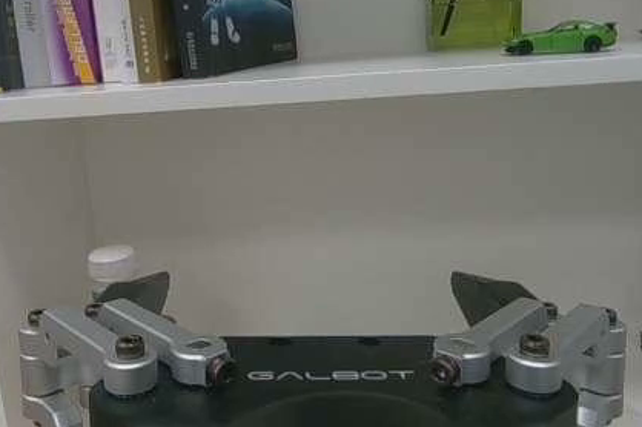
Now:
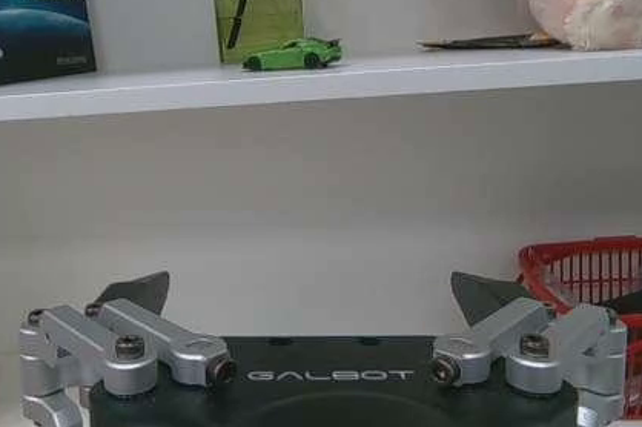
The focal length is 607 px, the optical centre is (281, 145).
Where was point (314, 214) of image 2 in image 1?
[506, 204]
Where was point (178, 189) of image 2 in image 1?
[369, 179]
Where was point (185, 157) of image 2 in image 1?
[378, 146]
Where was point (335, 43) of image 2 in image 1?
[612, 26]
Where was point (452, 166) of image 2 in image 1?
out of view
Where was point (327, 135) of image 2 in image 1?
[526, 124]
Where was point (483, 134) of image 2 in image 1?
out of view
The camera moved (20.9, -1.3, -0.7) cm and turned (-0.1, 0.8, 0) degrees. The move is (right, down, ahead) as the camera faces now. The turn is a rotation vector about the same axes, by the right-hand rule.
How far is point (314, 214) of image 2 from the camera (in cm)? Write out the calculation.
Match in image 1: (506, 204)
Lens distortion: small
Corrected for the turn = (506, 204) rotated by (0.1, -0.8, 0) degrees = (496, 203)
Parallax in x = 496 − 314 = 182 px
Pixels from centre = 496 − 281 = 215 px
Depth = (focal length × move right − pixels from centre × move ahead) / parallax = (607 × 20.9 − 215 × (-0.7)) / 182 = (12686.3 − (-150.5)) / 182 = 12836.8 / 182 = 70.5 cm
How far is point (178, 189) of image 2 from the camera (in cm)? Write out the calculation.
Match in image 1: (369, 179)
Lens distortion: small
Corrected for the turn = (369, 179) rotated by (0.1, -0.8, 0) degrees = (360, 178)
Parallax in x = 360 − 178 = 182 px
Pixels from centre = 360 − 281 = 79 px
Depth = (focal length × move right − pixels from centre × move ahead) / parallax = (607 × 20.9 − 79 × (-0.7)) / 182 = (12686.3 − (-55.3)) / 182 = 12741.6 / 182 = 70.0 cm
